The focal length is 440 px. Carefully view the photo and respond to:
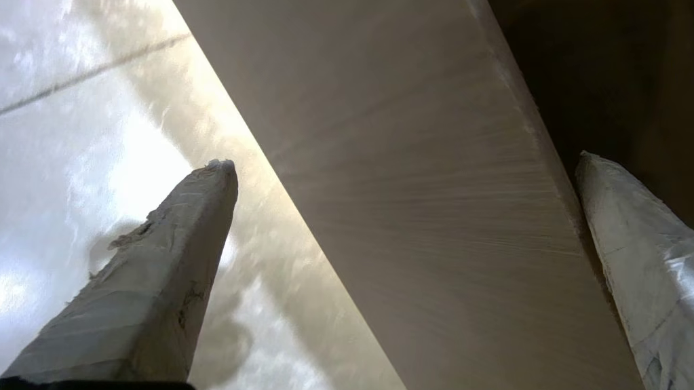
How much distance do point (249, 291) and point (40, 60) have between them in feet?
1.009

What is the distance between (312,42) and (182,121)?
0.346 meters

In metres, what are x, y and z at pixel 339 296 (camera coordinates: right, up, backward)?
(-0.008, -0.122, -0.526)

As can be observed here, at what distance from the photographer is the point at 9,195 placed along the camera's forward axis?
1.415ft

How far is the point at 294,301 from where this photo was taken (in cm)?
50.5

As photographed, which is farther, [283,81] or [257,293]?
[257,293]

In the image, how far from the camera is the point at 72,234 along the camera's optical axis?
1.463 feet

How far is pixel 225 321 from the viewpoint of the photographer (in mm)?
487

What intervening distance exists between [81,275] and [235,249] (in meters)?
0.151

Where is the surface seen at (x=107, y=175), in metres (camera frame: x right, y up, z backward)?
(-0.241, 0.020, -0.452)

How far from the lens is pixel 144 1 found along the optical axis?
454 mm

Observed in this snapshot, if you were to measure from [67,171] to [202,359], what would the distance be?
0.237 m

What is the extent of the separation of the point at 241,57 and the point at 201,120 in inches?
11.08

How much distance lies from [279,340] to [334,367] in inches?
3.02

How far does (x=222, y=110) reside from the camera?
47.9cm

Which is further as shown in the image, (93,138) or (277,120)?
(93,138)

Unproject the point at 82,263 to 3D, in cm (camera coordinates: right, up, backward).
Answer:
(-26.5, -6.9, -44.9)

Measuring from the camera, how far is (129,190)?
45.8 cm

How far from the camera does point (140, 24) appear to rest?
17.88 inches

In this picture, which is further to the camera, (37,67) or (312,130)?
(37,67)

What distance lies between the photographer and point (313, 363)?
1.689ft
